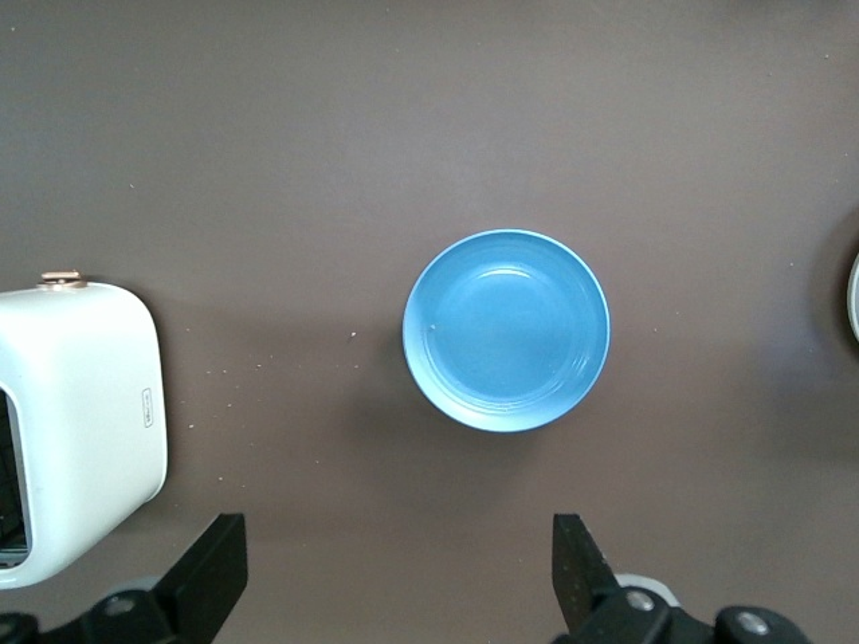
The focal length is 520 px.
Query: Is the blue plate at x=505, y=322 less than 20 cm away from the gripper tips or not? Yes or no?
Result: no
